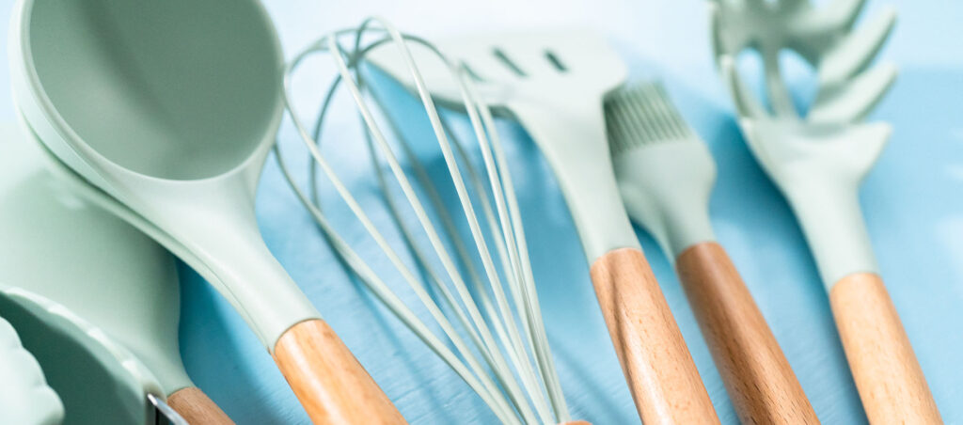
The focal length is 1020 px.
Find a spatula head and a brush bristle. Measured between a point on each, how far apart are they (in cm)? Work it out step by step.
Spatula head: at (513, 65), depth ≈ 45.4 cm
Brush bristle: at (643, 118), depth ≈ 44.5 cm
Offset in the image plane ≈ 6.1 cm
Depth offset = 45.4 − 44.5 = 0.9 cm
Straight-line distance = √(offset in the image plane² + depth offset²) = √(6.1² + 0.9²) = 6.2 cm
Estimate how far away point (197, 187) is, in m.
0.35
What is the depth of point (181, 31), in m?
0.38
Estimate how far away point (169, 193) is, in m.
0.35
